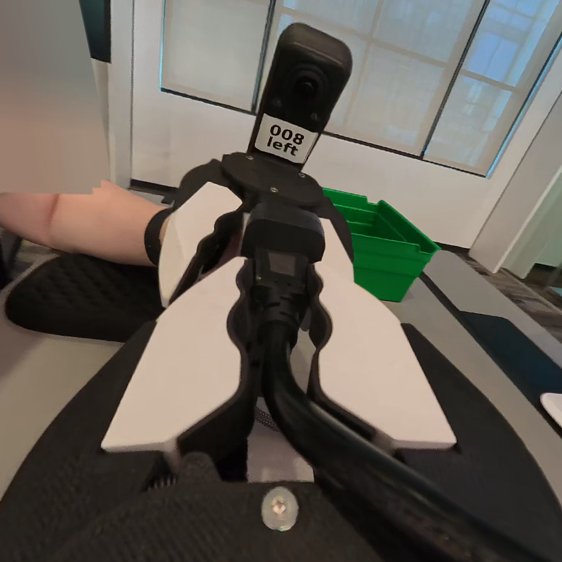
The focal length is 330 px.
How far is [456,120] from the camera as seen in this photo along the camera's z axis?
2.80 metres

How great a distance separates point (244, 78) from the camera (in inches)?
98.15

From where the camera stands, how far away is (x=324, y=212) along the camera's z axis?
22.1cm

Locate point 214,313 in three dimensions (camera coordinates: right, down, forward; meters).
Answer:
(-0.020, 0.010, 0.099)

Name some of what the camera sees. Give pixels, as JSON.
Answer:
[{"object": "cord plug", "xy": [281, 272]}]

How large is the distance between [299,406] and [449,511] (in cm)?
3.3

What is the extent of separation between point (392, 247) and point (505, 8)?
3.23 metres

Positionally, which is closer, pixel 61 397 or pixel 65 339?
pixel 61 397

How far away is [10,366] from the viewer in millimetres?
262

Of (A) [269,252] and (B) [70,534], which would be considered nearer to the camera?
(B) [70,534]

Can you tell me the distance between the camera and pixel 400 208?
310.4 cm

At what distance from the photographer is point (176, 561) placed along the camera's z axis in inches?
1.77

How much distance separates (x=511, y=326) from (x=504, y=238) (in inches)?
121.81

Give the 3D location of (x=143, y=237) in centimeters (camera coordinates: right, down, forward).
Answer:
(-14.2, -4.6, 34.1)

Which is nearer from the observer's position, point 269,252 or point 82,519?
point 82,519

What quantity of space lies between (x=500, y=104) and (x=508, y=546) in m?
3.64

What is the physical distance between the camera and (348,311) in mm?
99

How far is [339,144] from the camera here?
2.75 m
